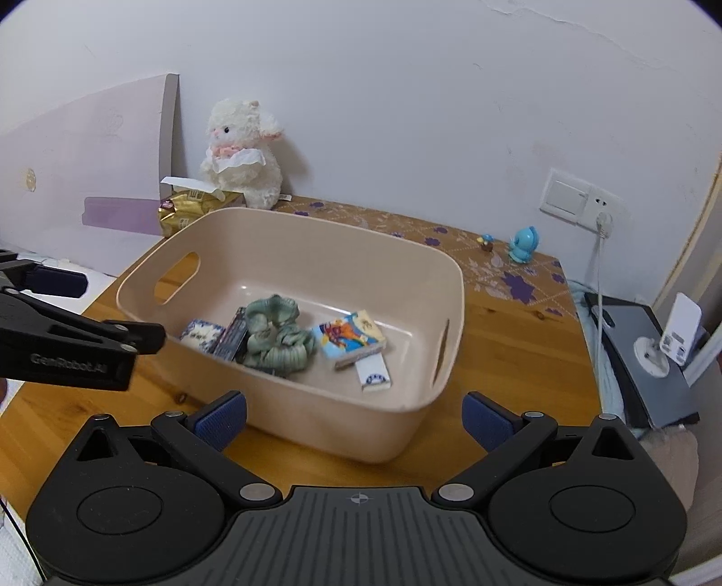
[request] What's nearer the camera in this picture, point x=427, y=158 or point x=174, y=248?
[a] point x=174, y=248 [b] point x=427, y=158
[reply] a
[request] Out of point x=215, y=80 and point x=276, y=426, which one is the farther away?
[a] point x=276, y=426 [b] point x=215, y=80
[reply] b
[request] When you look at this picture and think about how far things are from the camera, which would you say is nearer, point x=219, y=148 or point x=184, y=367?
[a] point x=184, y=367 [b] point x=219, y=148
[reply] a
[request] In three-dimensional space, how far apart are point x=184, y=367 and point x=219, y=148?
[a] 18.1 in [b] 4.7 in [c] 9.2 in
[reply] a
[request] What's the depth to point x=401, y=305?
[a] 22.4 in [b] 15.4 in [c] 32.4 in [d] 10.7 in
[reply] b
